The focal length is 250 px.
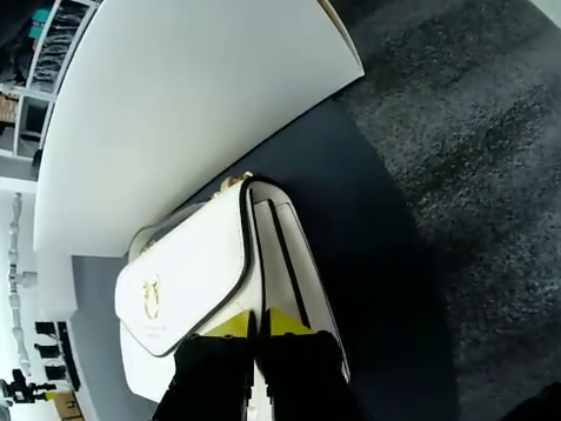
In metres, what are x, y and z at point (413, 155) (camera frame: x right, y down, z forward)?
(0.076, -0.031, 0.125)

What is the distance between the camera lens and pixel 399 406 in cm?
10.3

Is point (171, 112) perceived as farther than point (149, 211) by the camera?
No

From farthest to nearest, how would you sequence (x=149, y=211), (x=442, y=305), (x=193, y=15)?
(x=149, y=211)
(x=442, y=305)
(x=193, y=15)

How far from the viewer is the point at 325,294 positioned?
134mm

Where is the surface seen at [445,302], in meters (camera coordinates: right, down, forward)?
(0.089, 0.048, 0.105)

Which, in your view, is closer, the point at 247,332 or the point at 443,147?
the point at 247,332

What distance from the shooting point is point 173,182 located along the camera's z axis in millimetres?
200

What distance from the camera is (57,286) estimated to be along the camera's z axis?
0.54 m

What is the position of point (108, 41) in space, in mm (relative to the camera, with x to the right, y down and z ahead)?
(-79, -82, 77)

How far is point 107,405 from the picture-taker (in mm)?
414

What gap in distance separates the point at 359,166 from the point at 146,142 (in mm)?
139

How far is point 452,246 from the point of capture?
0.353 ft

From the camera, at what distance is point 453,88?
0.11 m

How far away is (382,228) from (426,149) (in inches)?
2.05

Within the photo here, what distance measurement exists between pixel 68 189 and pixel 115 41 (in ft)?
0.45

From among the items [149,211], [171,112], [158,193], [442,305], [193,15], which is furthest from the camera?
[149,211]

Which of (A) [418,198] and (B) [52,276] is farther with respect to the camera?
(B) [52,276]

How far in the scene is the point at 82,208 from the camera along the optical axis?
0.18 meters

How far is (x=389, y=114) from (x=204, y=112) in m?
0.12

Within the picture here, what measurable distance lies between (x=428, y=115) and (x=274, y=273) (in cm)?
12.9

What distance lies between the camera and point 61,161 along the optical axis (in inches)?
4.88

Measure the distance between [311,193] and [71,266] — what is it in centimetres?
89.0
